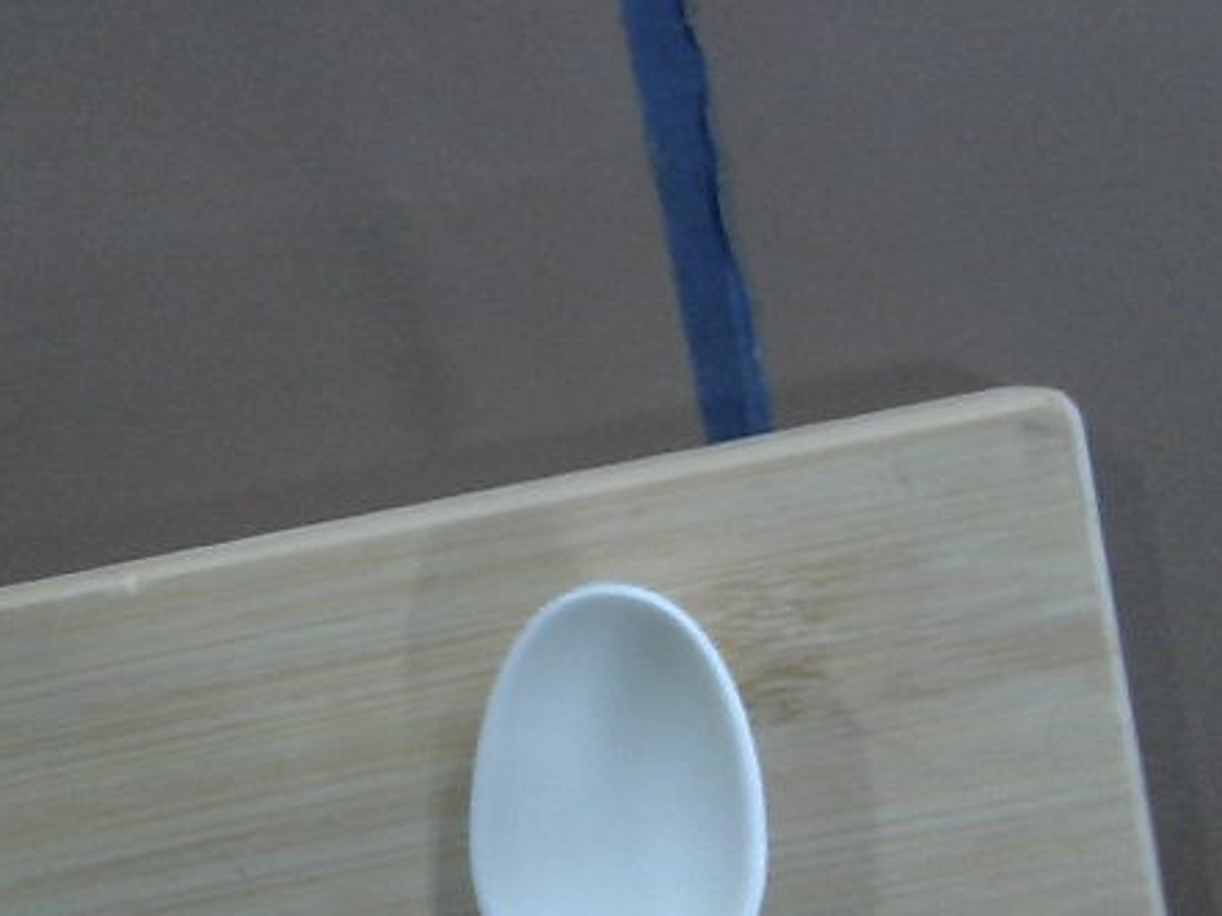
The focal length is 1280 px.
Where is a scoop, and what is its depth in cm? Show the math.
Position in the image: (616, 771)
Edge pixels: (470, 849), (765, 849)
Span in pixels = 765 − 470 = 295 px
True span ≈ 3.4 cm
Depth = focal length × true span ÷ span in pixels = 1280 × 3.4 ÷ 295 = 14.8 cm
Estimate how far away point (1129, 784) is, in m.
0.16
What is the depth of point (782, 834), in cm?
15.9
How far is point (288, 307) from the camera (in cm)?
17.3
